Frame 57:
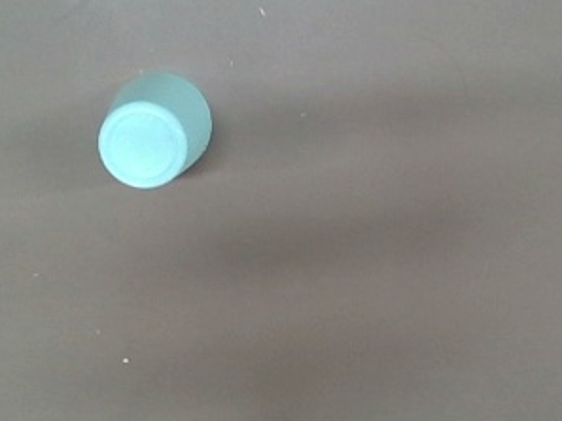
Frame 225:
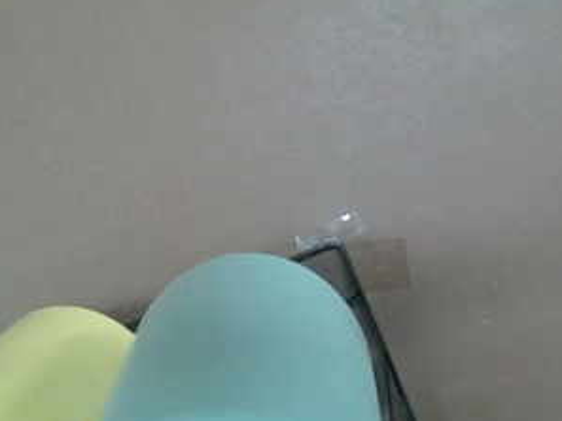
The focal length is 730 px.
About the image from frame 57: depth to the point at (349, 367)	60.6 cm
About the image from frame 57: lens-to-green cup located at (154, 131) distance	46.3 cm
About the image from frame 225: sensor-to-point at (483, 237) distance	33.1 cm
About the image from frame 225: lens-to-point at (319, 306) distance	18.7 cm
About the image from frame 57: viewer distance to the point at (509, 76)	53.6 cm
